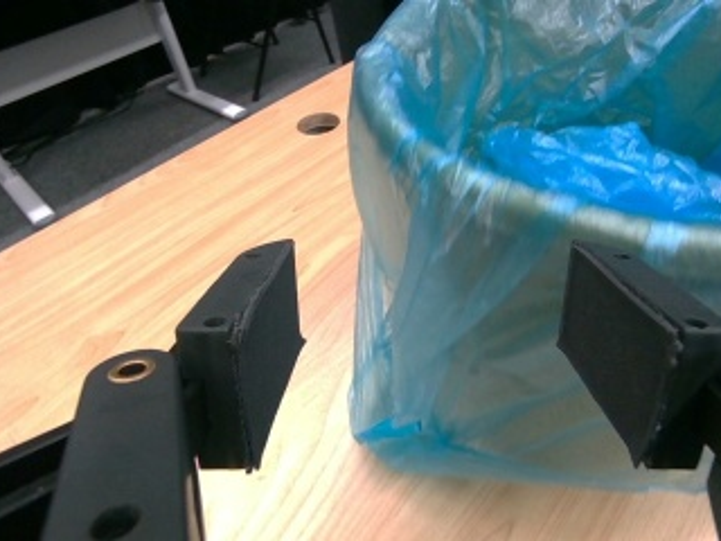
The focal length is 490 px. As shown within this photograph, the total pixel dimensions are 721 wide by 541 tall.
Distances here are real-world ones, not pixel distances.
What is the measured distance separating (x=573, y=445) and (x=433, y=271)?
10.1 cm

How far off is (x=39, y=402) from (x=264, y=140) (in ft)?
1.081

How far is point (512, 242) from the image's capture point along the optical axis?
0.122 m

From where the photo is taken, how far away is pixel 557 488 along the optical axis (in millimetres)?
257

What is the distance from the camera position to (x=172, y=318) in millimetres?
381

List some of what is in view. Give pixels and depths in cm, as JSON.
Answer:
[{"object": "crinkled translucent blue bag", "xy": [503, 226], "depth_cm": 12.2}]

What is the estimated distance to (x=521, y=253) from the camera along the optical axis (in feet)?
0.407

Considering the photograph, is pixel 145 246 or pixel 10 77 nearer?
pixel 145 246

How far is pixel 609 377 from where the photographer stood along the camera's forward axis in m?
0.086

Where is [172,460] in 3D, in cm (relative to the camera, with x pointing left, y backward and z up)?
(2.1, -5.5, -2.1)

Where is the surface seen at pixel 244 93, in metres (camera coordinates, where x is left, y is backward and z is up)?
(0.473, -2.046, 0.728)

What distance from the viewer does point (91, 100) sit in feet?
6.776

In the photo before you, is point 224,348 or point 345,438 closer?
point 224,348

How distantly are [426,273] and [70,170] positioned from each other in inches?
78.79

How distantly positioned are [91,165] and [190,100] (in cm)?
47.8

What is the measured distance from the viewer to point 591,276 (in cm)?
9.2

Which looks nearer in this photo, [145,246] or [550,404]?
[550,404]

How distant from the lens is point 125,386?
68 mm
